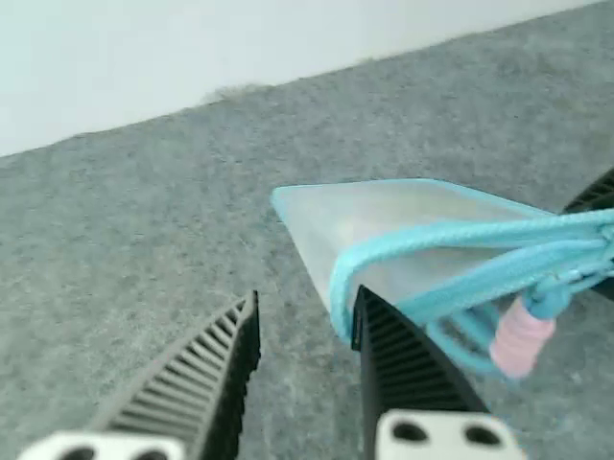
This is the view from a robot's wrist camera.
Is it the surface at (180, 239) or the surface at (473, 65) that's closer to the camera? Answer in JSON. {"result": "surface at (180, 239)"}
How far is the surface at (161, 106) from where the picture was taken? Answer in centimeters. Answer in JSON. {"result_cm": 42.0}
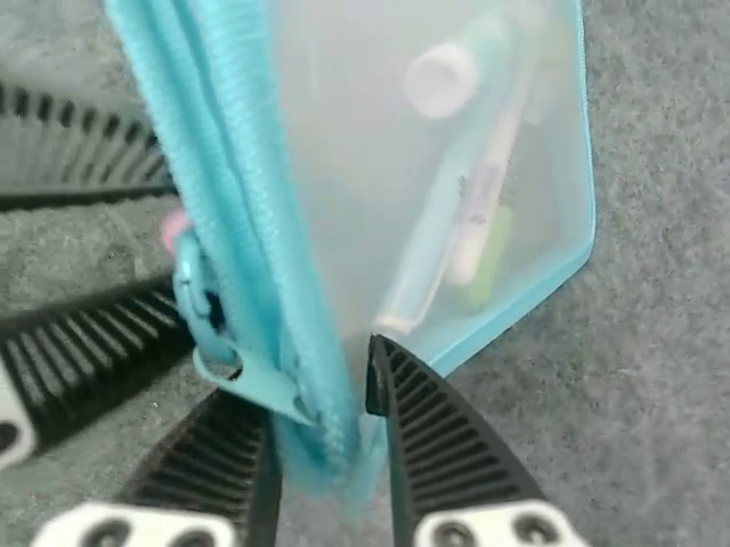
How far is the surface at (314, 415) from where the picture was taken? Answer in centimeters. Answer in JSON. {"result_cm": 10.9}
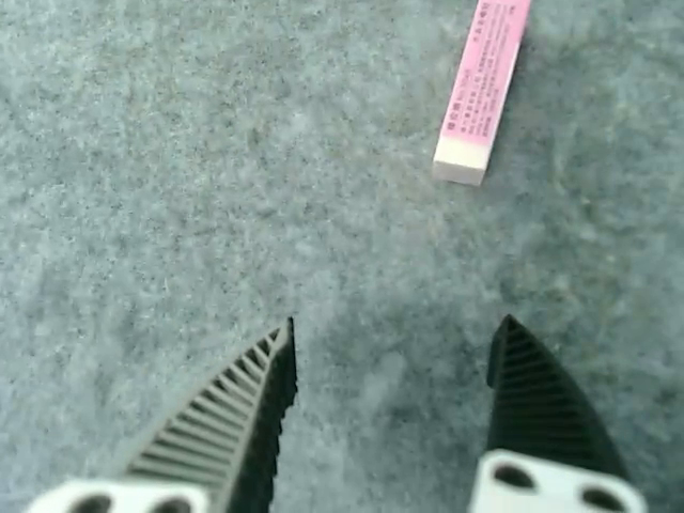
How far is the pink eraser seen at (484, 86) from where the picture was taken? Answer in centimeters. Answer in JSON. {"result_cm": 13.5}
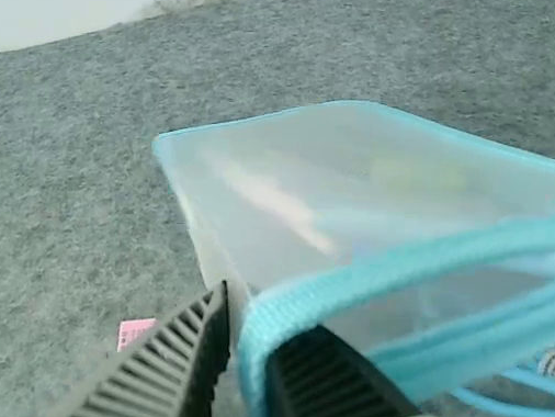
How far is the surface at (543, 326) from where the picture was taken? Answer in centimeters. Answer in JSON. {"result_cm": 13.2}
